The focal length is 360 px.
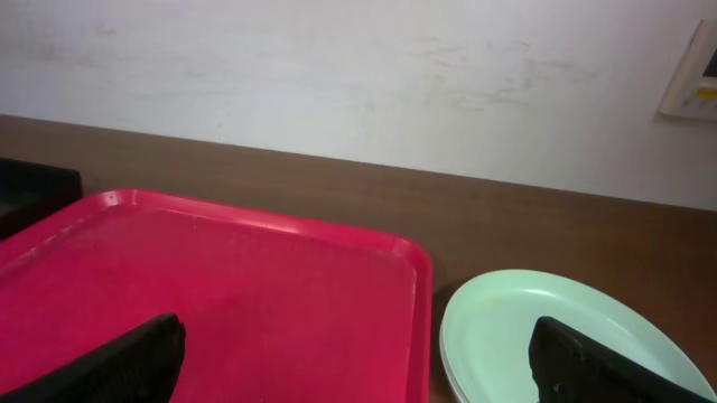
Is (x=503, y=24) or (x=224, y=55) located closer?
(x=503, y=24)

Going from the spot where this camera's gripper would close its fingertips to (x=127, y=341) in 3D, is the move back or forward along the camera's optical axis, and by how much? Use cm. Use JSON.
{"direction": "back", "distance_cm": 2.1}

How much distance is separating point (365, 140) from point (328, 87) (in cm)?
10.4

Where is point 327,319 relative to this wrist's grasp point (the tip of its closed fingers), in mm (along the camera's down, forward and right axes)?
(69, 222, -24)

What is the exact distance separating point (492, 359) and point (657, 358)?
13.1 centimetres

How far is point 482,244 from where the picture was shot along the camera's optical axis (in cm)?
44.0

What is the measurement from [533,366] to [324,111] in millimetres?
552

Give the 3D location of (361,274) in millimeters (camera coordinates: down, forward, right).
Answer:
(77, 372, 6)

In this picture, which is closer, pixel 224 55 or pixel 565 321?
pixel 565 321

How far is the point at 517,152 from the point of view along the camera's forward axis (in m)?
0.581

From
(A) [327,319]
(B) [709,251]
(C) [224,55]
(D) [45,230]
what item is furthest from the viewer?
(C) [224,55]

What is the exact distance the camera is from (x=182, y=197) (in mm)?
448

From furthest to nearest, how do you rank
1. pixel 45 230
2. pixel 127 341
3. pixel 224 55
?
1. pixel 224 55
2. pixel 45 230
3. pixel 127 341

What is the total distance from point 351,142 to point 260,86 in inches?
6.94

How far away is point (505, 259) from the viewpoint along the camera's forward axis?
0.419m

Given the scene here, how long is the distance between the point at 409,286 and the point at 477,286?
65mm

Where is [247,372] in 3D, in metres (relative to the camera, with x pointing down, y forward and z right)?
(0.127, 0.267, -0.080)

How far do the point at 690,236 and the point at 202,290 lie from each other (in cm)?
62.8

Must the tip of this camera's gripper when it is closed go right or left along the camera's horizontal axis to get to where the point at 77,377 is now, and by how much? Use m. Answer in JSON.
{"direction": "left", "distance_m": 0.047}

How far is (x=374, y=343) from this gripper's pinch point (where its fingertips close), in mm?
221

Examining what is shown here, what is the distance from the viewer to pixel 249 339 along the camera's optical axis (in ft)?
0.959

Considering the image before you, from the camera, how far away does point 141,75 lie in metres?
0.628

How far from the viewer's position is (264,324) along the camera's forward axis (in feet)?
1.008

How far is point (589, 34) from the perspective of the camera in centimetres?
48.8

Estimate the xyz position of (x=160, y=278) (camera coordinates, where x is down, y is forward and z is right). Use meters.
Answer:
(0.075, 0.344, -0.185)

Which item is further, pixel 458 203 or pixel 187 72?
pixel 187 72

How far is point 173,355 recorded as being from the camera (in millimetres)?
90
